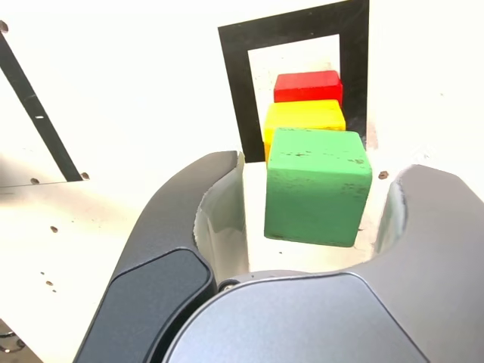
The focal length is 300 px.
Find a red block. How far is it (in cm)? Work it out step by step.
Pixel: (311, 86)
Edge pixels: (276, 84), (342, 88)
Apparent size = sqrt((342 - 276)^2 + (88 - 84)^2) = 66 px
True size ≈ 4.0 cm
Depth = focal length * true size / apparent size = 300 * 4.0 / 66 = 18.2 cm
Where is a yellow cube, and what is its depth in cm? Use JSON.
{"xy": [323, 115], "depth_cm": 15.7}
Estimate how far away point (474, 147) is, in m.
0.206
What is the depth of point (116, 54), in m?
0.220
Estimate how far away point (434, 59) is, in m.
0.183
